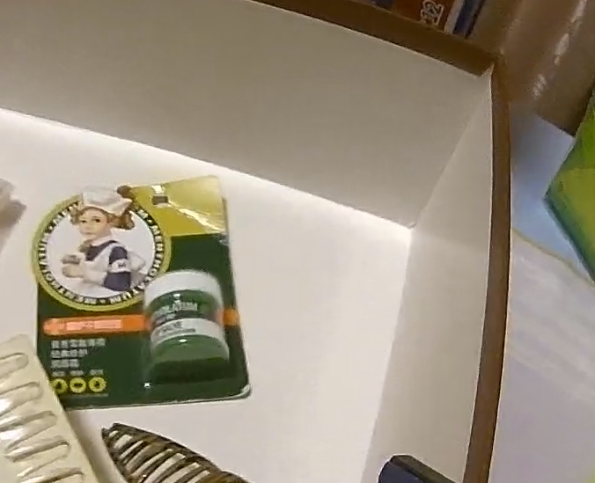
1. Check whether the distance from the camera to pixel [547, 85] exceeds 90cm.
yes
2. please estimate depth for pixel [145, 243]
about 29.6cm
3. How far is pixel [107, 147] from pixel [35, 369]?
about 15.3cm
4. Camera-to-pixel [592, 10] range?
about 107.7cm
